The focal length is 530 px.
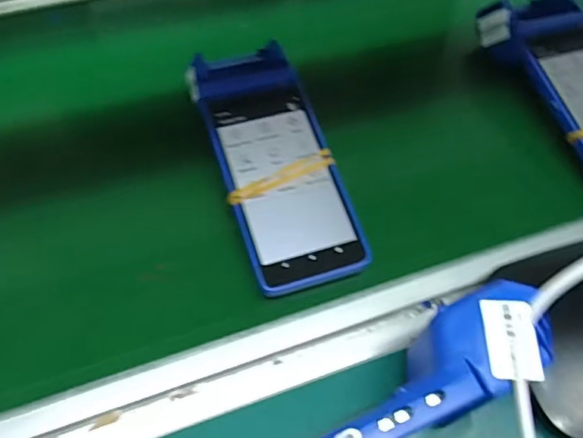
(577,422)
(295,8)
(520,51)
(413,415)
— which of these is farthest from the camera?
(295,8)

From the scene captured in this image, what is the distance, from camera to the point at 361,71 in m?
0.804

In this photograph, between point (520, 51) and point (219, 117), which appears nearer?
point (219, 117)

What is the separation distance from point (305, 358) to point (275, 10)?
0.550 metres

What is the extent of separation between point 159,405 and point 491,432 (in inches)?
8.00

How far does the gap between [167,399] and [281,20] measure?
0.573m

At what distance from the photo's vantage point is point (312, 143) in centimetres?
40.3

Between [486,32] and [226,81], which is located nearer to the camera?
[226,81]

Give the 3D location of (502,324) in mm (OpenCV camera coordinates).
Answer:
(107, 53, 269)

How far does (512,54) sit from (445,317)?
0.986ft

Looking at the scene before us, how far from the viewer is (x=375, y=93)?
813mm

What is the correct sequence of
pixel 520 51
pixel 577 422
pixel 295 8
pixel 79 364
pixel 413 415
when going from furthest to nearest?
pixel 295 8, pixel 79 364, pixel 520 51, pixel 577 422, pixel 413 415

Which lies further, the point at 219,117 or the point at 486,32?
the point at 486,32

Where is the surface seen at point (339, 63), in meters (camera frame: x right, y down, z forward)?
(0.072, -0.232, 0.795)

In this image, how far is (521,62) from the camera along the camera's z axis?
46.8cm

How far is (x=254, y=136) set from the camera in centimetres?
40.3

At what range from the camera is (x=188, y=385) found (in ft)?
1.117

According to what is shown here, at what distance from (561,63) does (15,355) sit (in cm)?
63.5

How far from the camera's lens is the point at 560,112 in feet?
1.435

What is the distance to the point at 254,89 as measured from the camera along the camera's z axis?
0.422 m

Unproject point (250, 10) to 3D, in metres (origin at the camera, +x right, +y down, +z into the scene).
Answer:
(-0.056, -0.284, 0.726)

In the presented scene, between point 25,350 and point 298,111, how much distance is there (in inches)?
17.18

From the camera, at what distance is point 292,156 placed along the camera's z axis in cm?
39.7
